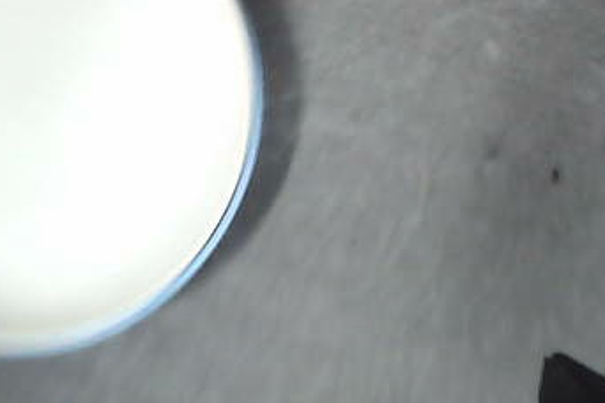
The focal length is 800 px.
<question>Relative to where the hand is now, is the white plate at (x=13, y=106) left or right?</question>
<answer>Left.</answer>
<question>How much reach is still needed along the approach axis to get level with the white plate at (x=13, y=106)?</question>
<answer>23.4 centimetres.</answer>
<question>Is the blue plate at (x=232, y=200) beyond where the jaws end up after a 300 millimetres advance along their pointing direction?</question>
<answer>No.</answer>
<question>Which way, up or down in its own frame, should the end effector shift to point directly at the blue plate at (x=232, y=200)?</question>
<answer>Down.</answer>
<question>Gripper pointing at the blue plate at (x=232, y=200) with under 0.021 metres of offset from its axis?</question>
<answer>No.</answer>
